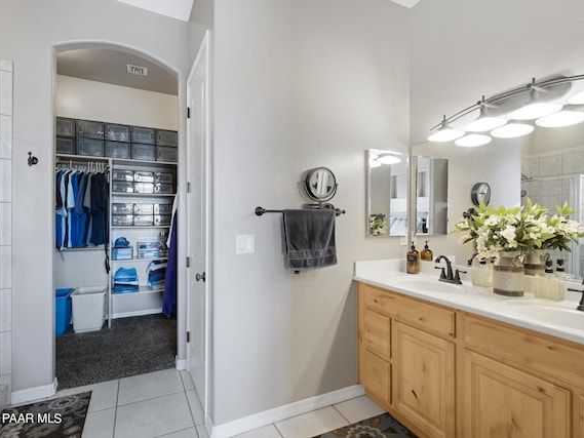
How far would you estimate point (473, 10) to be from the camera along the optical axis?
204 centimetres

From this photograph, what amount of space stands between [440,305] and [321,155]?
1.22 meters

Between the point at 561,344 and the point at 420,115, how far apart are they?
6.07 feet

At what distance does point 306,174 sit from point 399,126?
100 cm

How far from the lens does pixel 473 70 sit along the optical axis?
80.6 inches

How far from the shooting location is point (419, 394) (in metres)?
1.74

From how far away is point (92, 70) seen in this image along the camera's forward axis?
3540 millimetres

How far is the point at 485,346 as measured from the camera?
1.39m

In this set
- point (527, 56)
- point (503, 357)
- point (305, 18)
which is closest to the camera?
point (503, 357)

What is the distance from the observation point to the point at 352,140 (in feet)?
7.38

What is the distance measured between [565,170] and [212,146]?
79.2 inches

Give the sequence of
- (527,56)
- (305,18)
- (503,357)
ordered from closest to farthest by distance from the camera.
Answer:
(503,357) < (527,56) < (305,18)

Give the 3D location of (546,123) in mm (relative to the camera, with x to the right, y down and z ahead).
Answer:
(1441, -541, 1666)

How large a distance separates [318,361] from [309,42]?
2.28 m

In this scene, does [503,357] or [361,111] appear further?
[361,111]

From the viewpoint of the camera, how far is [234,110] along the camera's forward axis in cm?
183

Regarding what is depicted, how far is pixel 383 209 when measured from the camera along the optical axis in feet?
7.75

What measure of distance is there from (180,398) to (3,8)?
310 centimetres

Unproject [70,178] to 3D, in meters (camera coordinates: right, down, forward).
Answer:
(-2.57, -0.47, 3.38)

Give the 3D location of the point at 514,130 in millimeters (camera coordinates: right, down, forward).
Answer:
(1363, -541, 1801)

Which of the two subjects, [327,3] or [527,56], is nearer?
[527,56]

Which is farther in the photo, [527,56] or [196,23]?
[196,23]

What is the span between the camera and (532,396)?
1.21m
